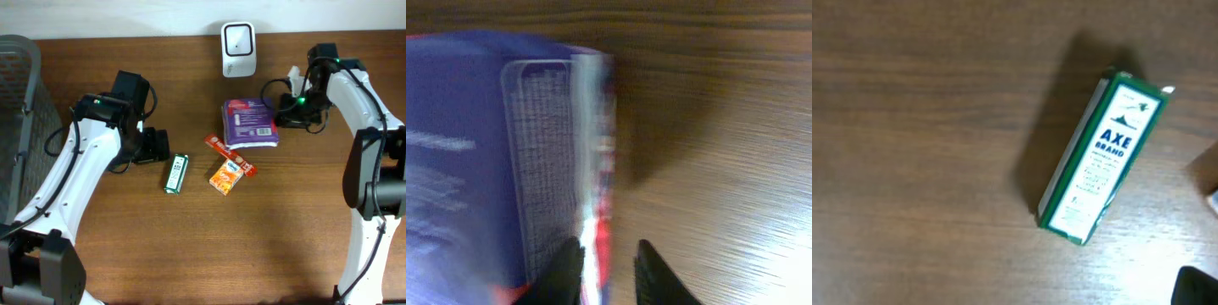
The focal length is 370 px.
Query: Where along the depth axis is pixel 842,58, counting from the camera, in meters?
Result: 0.191 metres.
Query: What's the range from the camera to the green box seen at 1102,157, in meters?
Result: 0.198 metres.
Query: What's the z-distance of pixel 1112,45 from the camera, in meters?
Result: 0.207 metres.
